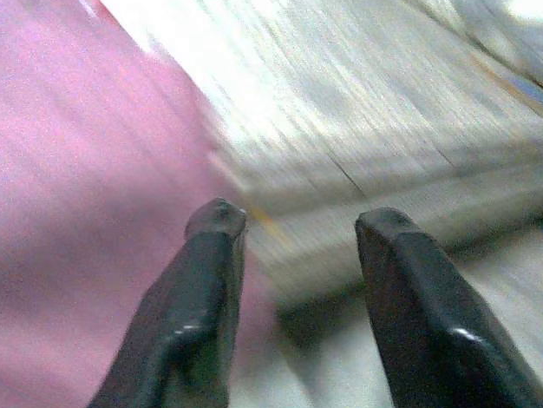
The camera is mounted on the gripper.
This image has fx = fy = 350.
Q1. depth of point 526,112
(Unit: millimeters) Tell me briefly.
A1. Point 526,112 is at a depth of 540 mm.

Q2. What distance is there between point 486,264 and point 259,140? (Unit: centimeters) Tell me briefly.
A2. The segment joining point 486,264 and point 259,140 has a length of 83.2 cm.

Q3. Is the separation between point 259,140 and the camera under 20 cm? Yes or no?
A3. No.

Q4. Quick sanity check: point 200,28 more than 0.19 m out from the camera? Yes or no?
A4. Yes.

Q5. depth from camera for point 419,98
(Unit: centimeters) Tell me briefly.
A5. The camera is separated from point 419,98 by 42.3 cm.

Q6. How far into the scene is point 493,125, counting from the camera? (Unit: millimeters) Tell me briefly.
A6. From the viewpoint of this photo, point 493,125 is 448 mm away.

